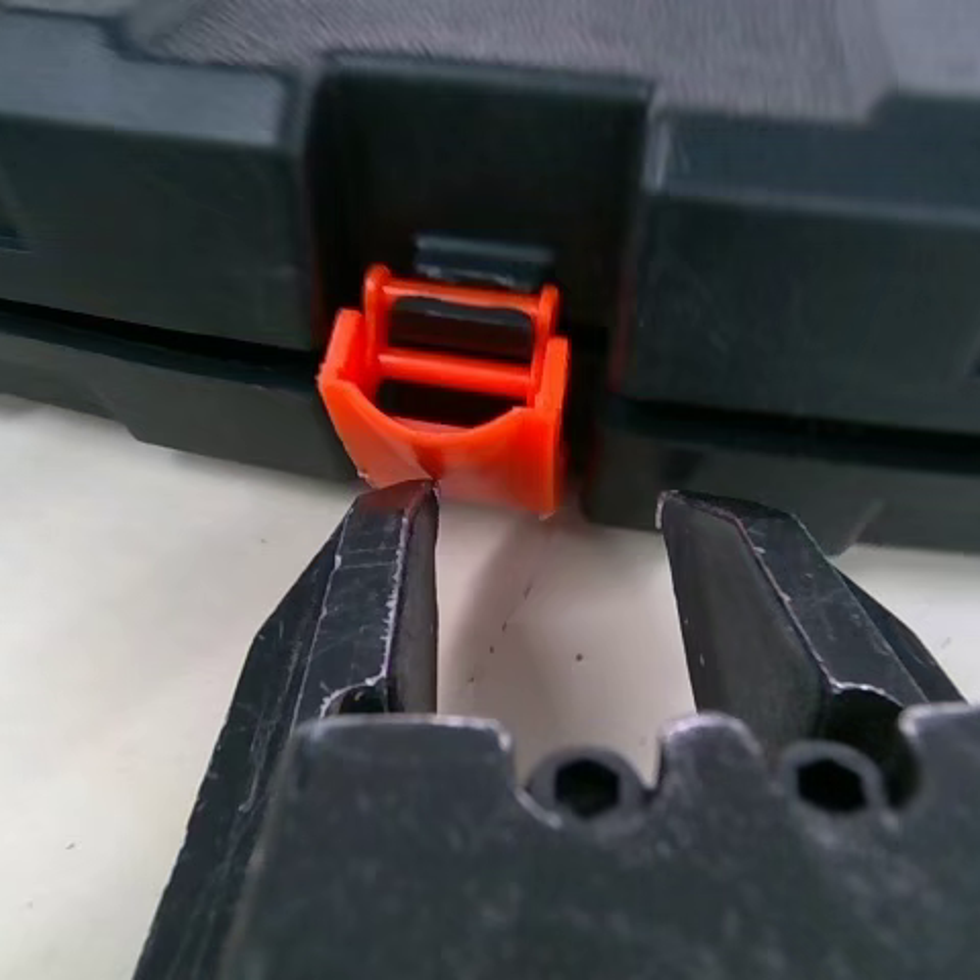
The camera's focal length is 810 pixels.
gripper opening for the orange latch at (458, 417): 3 cm
sensor-to-orange latch at (458, 417) distance: 10 cm
